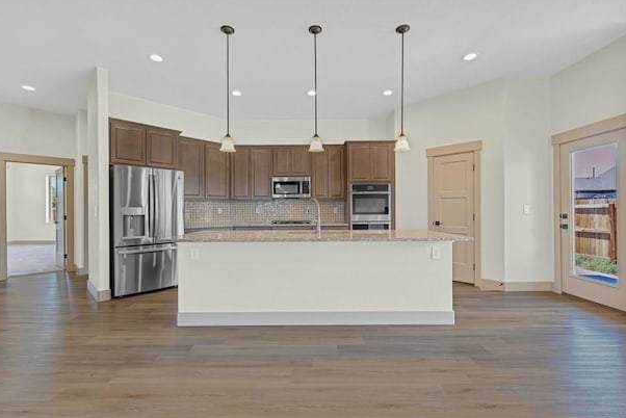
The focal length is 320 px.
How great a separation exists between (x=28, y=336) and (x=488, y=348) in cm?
411

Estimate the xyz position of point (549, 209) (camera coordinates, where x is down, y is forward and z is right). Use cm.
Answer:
(1, 449, 327)

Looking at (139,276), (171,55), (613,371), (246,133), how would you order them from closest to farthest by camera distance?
(613,371)
(171,55)
(139,276)
(246,133)

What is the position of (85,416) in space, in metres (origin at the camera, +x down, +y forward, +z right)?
(1.18, 1.83, -1.30)

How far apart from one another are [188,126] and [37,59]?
2238 mm

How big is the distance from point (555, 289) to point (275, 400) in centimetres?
431

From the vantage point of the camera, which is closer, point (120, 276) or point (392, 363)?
point (392, 363)

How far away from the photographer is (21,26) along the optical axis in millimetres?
3106

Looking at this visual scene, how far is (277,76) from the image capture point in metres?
4.30

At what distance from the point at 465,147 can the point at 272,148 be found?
3250 millimetres

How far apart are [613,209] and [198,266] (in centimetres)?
467

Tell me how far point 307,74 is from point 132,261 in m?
3.43

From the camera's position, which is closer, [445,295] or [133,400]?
[133,400]

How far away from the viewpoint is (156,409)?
1.89 metres

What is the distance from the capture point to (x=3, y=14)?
292 cm

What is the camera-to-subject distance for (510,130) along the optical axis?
449cm

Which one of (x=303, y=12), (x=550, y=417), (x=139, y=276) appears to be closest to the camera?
(x=550, y=417)

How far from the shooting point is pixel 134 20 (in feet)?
9.83

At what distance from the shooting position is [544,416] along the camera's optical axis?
71.9 inches

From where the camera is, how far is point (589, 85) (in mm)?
3886

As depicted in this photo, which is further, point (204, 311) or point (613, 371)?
point (204, 311)

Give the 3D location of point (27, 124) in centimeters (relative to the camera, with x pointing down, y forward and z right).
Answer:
(-151, 571, -508)

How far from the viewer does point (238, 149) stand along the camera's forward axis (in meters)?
6.02
